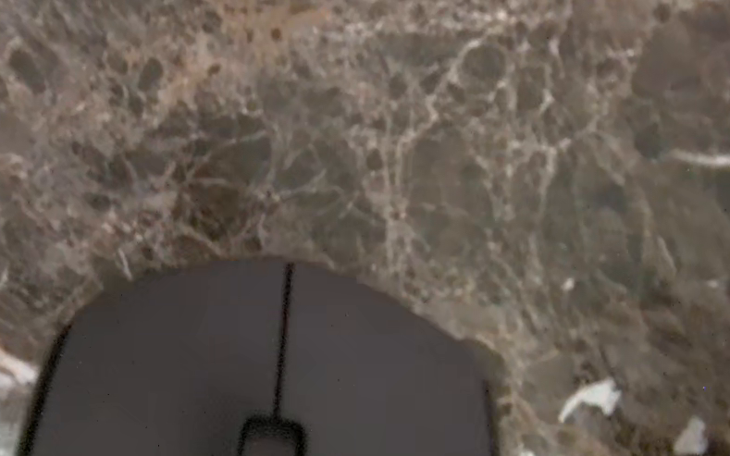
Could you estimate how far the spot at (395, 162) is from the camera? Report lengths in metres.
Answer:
0.127 metres
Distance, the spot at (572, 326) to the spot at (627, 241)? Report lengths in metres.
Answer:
0.018 metres
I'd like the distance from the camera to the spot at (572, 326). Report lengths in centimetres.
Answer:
13.9 centimetres
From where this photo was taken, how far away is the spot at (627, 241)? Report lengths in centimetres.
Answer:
14.0 centimetres
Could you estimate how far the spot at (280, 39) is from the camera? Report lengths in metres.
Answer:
0.121 metres
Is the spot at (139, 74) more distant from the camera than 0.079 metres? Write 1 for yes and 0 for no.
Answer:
1
